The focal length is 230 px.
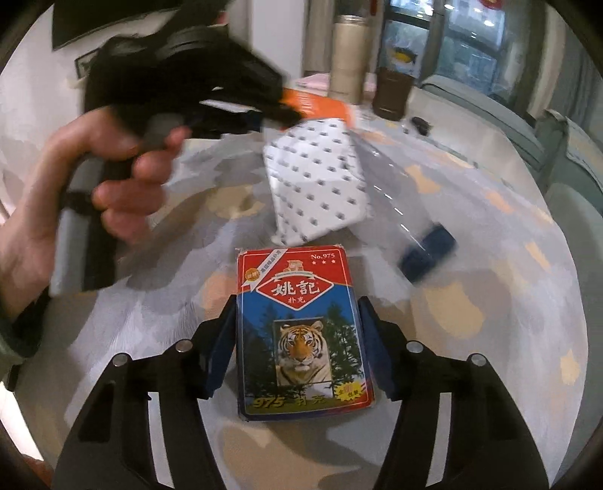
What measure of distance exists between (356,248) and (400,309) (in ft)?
0.18

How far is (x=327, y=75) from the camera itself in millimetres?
562

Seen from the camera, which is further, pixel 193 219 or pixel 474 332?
pixel 193 219

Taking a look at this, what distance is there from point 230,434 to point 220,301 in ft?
0.27

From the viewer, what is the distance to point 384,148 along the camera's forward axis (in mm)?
272

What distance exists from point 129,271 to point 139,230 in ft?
0.21

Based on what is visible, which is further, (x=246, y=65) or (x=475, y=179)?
(x=475, y=179)

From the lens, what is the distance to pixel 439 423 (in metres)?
0.09

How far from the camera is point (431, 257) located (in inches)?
4.86

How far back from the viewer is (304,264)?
0.12 meters

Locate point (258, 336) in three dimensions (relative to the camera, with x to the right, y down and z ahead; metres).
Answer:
(-0.019, 0.041, 0.098)

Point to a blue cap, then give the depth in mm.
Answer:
[426, 249], 123 mm

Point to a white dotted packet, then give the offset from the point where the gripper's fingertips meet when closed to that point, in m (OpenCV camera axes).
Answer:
[317,181], offset (0.009, -0.078, 0.017)

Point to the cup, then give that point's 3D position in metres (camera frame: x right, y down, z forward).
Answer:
(320,104), at (0.022, -0.163, 0.233)

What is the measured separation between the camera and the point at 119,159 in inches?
3.34

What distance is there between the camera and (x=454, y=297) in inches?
5.66

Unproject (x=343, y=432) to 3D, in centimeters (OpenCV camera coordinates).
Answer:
(2.2, 9.8, 9.2)

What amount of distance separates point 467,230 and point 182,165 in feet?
1.03

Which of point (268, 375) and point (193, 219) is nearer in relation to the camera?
point (268, 375)

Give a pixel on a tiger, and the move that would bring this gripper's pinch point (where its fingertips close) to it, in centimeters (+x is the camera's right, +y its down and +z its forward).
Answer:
(302, 332), offset (-0.1, 0.3, -2.9)

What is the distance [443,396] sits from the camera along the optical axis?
101 mm
